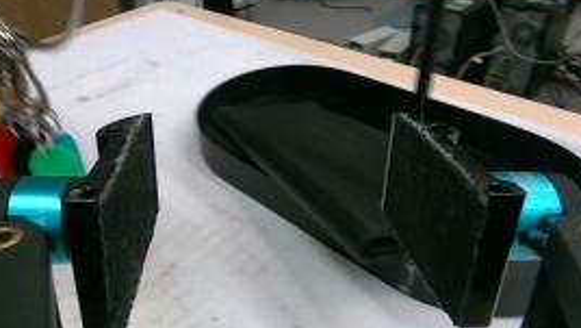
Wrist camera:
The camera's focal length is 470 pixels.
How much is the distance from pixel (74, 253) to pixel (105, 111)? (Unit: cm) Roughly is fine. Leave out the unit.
40
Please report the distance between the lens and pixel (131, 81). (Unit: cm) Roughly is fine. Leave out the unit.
50
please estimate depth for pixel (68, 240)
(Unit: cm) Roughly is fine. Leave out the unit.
7
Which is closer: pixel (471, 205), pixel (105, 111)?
pixel (471, 205)
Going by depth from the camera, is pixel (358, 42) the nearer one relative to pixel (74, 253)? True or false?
False
